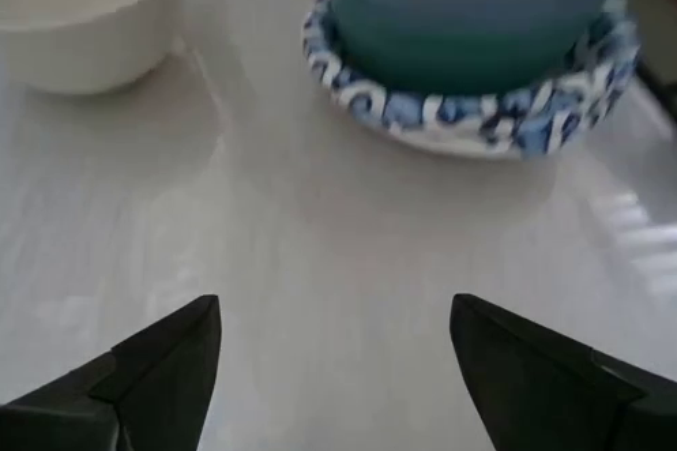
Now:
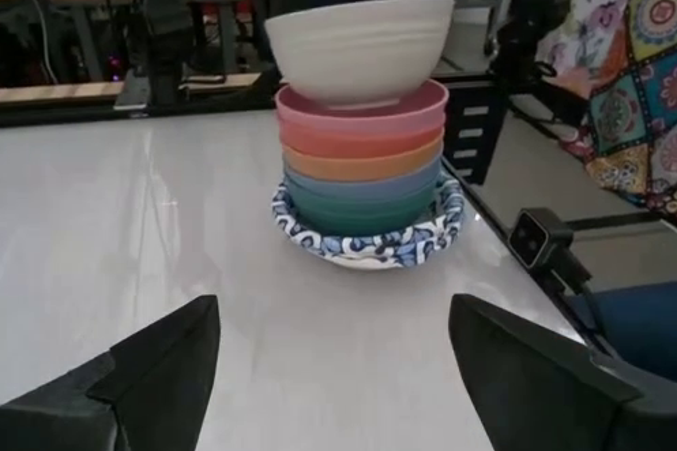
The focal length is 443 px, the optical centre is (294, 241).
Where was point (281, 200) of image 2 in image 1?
[317, 28]
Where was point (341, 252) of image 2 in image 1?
[419, 125]
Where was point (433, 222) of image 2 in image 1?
[590, 78]
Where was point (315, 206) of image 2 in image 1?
[380, 35]
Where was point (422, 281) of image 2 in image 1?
[536, 175]
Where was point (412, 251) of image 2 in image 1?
[543, 130]
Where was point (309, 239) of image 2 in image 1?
[365, 98]
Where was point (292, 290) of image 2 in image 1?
[328, 180]
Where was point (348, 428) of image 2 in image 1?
[411, 428]
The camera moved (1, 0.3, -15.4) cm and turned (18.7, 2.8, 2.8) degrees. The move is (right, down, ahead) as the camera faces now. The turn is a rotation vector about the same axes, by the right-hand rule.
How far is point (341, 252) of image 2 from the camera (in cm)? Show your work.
In image 1: (419, 125)
Lens distortion: small
Corrected for the turn = (419, 125) rotated by (-18.7, -2.8, -2.8) degrees = (390, 267)
Shift in x = 390 - 341 = 49 px
Pixels from centre = 390 - 294 = 96 px
Depth = (focal length · move right - pixels from centre · move ahead) / shift = (443 · 1 - 96 · (-15.4)) / 49 = (443 - (-1478.4)) / 49 = 1921.4 / 49 = 39.2 cm
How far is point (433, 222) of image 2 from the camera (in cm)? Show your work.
In image 1: (590, 78)
Lens distortion: small
Corrected for the turn = (590, 78) rotated by (-18.7, -2.8, -2.8) degrees = (538, 220)
Shift in x = 538 - 433 = 105 px
Pixels from centre = 538 - 294 = 244 px
Depth = (focal length · move right - pixels from centre · move ahead) / shift = (443 · 1 - 244 · (-15.4)) / 105 = (443 - (-3757.6)) / 105 = 4200.6 / 105 = 40.0 cm
